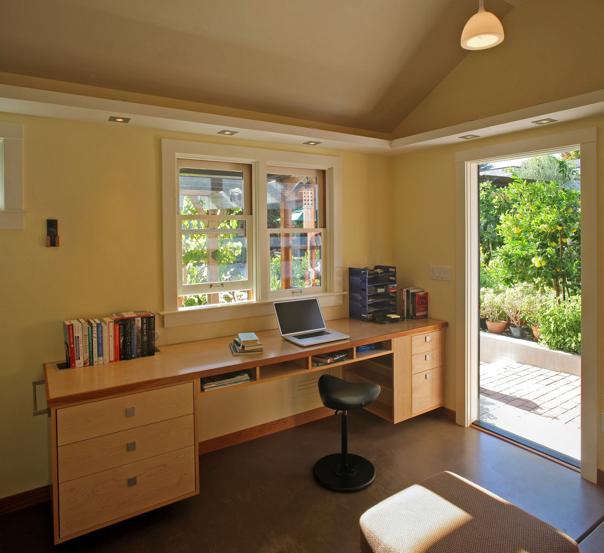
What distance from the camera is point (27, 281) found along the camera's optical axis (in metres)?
2.38

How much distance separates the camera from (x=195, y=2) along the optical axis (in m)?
2.21

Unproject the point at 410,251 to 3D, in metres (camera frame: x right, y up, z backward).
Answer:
(1.01, 0.23, -3.82)

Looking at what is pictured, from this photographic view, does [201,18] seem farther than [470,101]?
No

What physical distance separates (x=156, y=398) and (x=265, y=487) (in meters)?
0.98

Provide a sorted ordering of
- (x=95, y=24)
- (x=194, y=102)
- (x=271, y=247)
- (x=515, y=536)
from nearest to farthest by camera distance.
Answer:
(x=515, y=536) < (x=95, y=24) < (x=194, y=102) < (x=271, y=247)

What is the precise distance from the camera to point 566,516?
2.31 metres

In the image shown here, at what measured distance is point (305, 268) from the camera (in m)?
3.55

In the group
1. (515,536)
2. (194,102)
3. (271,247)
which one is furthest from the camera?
(271,247)

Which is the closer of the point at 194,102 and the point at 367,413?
the point at 194,102

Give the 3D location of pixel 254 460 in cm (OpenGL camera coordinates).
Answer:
(-34, -130, -292)

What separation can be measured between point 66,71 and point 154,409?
1945 millimetres

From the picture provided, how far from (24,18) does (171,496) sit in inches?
102

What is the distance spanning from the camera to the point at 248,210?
10.5ft

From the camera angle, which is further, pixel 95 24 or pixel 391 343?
pixel 391 343

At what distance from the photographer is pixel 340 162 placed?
3.56 m

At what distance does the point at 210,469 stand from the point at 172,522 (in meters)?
0.54

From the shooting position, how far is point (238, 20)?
2369 mm

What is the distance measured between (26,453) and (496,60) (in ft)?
13.2

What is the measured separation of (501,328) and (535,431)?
7.26 ft

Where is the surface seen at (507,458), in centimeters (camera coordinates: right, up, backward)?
(145, -129, -291)

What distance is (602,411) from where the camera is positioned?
2.59 metres

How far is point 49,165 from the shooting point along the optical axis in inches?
94.7
